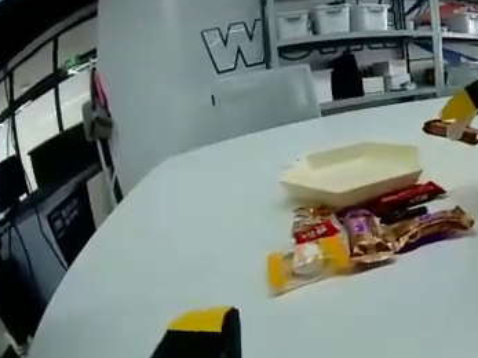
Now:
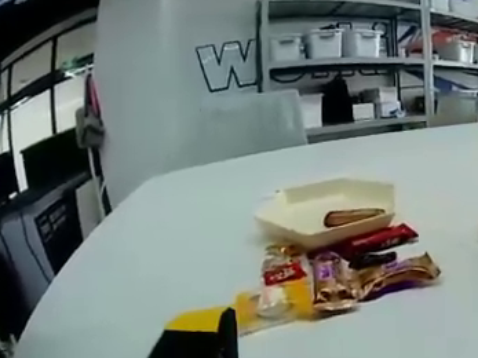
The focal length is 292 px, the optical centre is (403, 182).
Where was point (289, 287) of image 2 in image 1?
[324, 243]
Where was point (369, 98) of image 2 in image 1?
[379, 71]
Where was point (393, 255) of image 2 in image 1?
[424, 209]
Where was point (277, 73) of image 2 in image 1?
[285, 51]
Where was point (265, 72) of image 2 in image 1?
[273, 50]
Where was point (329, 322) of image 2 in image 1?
[366, 276]
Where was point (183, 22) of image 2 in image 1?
[187, 8]
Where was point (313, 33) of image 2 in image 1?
[320, 9]
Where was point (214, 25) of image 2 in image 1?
[218, 8]
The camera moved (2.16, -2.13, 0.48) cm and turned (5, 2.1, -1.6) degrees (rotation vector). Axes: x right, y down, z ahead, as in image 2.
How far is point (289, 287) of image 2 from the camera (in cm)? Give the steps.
Same point in image 1: (324, 243)
Lens distortion: too large to triangulate
Depth by eye ~ 24.6 cm
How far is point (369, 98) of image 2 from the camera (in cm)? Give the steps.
Same point in image 1: (379, 71)
Lens distortion: too large to triangulate
Depth by eye ~ 276.6 cm
